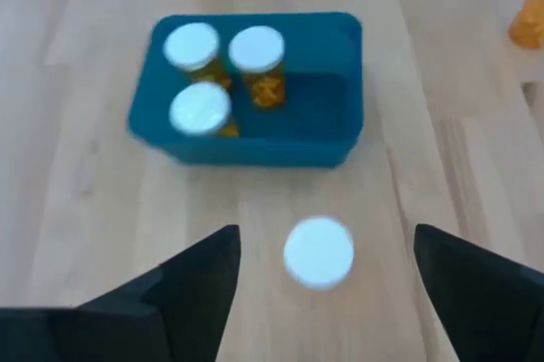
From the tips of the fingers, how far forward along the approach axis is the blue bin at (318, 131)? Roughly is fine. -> 22 cm
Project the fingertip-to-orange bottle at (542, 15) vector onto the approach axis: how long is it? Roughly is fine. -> 24 cm
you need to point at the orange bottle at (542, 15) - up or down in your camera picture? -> up
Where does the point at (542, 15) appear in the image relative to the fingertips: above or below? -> above
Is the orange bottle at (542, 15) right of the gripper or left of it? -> right
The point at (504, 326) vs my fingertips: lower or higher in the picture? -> lower
